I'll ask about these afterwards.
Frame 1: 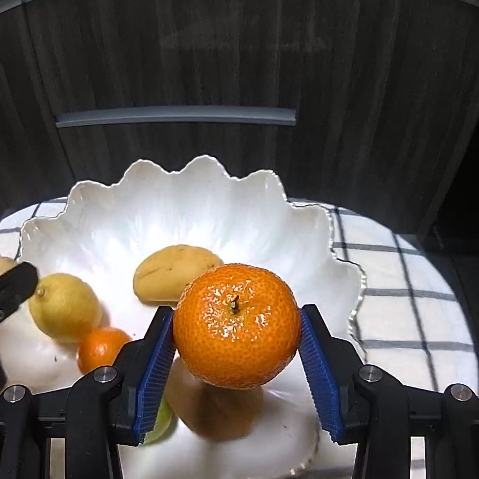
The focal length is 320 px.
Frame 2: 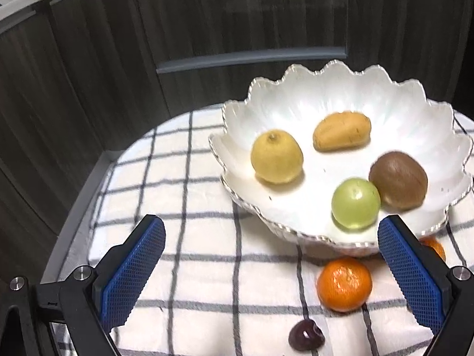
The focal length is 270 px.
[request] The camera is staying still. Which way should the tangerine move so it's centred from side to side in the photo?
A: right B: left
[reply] B
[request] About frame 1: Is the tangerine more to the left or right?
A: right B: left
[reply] B
